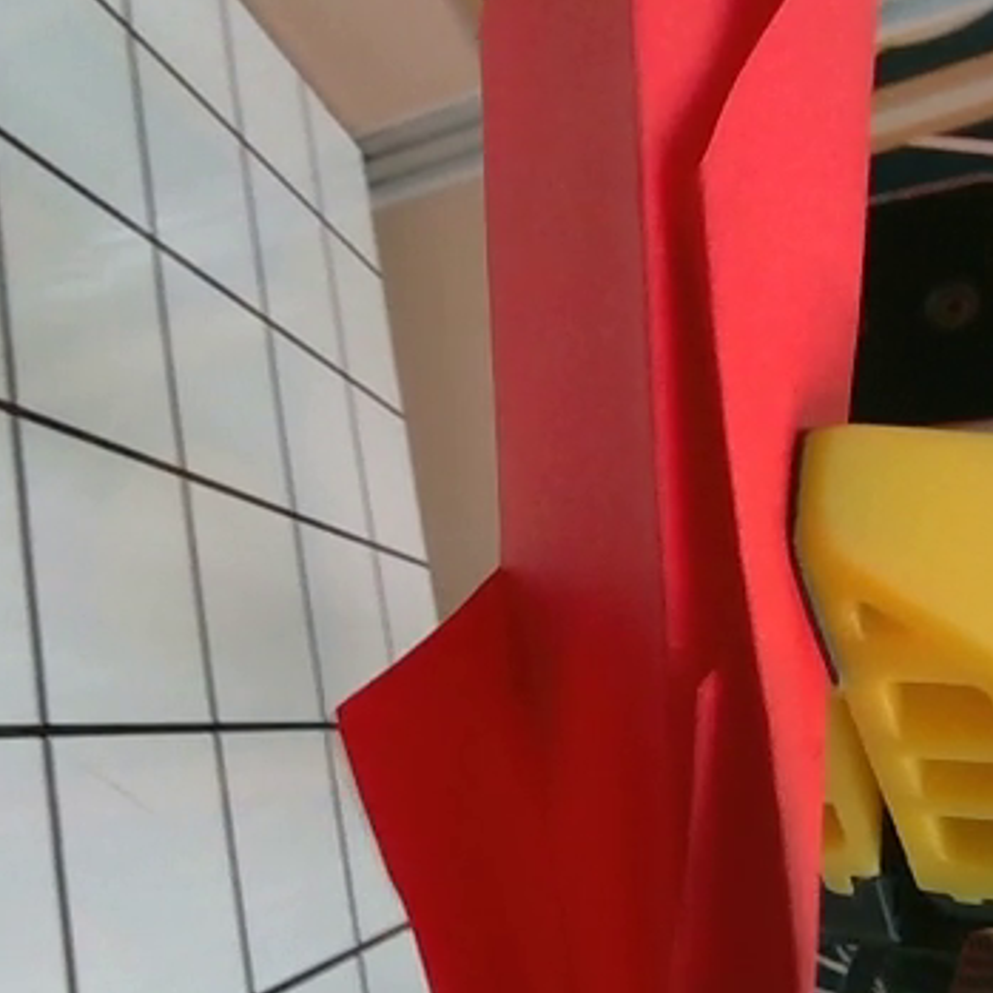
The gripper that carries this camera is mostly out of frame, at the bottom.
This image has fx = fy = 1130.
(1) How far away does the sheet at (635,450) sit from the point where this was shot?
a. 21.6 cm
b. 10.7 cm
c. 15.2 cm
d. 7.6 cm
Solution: b
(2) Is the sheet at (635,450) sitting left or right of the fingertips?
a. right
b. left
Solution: a
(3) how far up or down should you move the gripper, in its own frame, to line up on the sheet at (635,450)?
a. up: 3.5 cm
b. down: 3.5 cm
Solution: a
